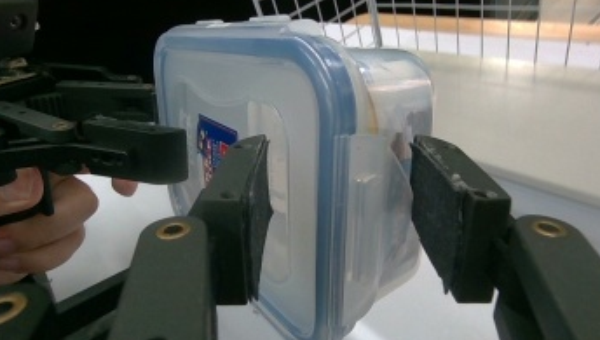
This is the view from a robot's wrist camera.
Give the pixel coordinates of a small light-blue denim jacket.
can't see any small light-blue denim jacket
Find any container. Give the pixel, then the depth in centimeters.
(x=299, y=147), 10 cm
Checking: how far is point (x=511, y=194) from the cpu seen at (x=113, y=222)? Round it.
not visible
Tell me how far into the scene point (x=269, y=131) sits, measured from the camera. Round it.
11 cm
